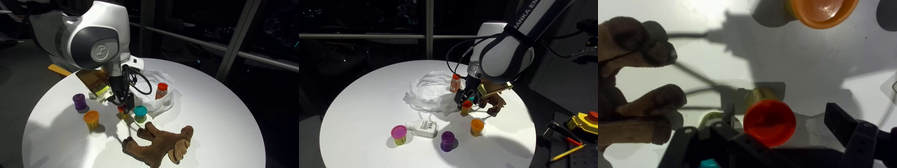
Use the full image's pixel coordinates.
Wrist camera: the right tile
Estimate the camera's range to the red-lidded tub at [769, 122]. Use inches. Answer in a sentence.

In camera coordinates, the red-lidded tub at [769, 122] has a depth of 6.6 in.

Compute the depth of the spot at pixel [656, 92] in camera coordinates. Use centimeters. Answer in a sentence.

From where the picture was taken, the spot at pixel [656, 92] is about 18.7 cm away.

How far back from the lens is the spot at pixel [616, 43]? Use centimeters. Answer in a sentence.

The spot at pixel [616, 43] lies at roughly 13.7 cm from the camera.

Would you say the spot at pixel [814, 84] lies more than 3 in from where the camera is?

yes

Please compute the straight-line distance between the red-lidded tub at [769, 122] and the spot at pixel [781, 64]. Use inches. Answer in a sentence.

Measured in 3D, the distance from the red-lidded tub at [769, 122] to the spot at pixel [781, 64] is 2.8 in.

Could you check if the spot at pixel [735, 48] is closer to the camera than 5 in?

no

